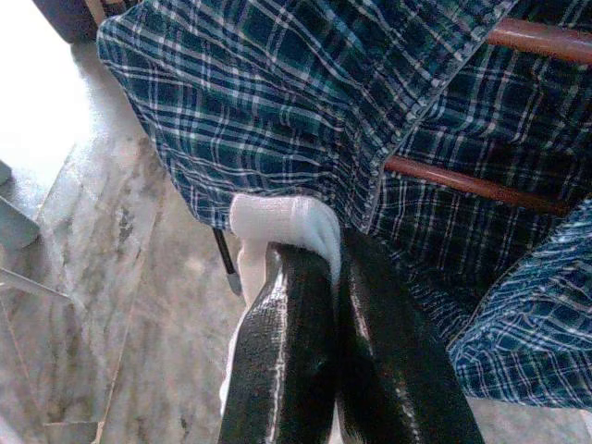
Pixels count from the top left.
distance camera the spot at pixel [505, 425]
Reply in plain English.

Its depth is about 66.2 cm.

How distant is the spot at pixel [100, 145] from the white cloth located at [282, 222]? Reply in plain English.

The distance is about 108.8 cm.

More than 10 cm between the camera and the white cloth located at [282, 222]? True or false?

False

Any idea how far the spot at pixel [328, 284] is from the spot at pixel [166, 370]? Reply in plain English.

Somewhere around 74.9 cm.

